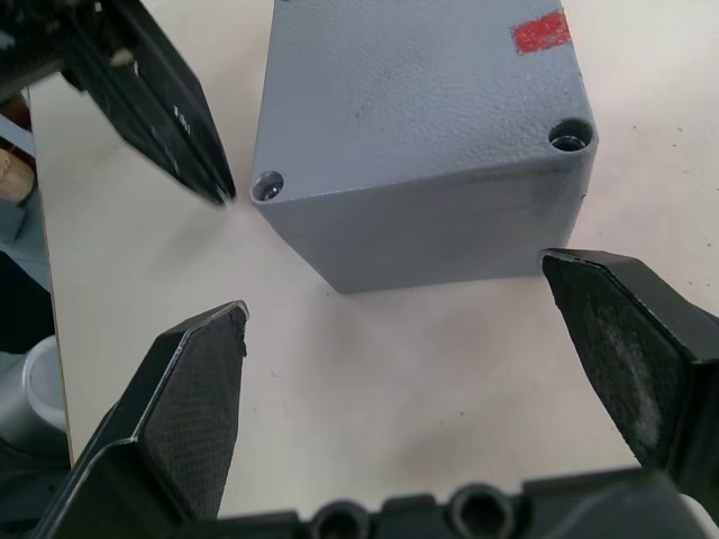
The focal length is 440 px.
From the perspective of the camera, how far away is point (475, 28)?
97 millimetres

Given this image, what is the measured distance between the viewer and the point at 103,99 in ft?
0.458

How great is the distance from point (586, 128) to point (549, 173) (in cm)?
1.0

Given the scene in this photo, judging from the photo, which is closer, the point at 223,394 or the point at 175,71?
the point at 223,394

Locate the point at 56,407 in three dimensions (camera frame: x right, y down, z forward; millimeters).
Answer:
(-197, 91, 282)

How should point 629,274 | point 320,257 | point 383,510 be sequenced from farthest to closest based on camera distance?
point 320,257 > point 629,274 > point 383,510

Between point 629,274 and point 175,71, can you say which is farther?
point 175,71

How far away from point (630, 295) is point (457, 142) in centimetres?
4.1

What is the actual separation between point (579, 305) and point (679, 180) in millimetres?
72

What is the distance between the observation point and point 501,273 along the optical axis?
0.412ft

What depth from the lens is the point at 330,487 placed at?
0.116m

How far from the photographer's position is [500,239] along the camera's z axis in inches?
4.17

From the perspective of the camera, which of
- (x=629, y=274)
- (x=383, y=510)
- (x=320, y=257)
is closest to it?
(x=383, y=510)

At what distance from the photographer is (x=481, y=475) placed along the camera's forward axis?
0.359ft

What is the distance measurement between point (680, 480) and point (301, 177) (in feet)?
0.272

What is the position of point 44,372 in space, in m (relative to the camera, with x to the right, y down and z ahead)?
(-0.208, 0.070, 0.286)

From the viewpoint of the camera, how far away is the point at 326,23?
4.42 inches

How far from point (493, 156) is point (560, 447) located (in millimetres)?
74

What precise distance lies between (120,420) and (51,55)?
0.442 ft

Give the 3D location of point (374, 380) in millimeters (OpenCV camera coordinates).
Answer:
(4, 33, 127)

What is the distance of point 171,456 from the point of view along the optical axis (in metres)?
0.064

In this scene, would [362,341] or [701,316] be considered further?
[362,341]

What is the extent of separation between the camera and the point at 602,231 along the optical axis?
0.127 metres
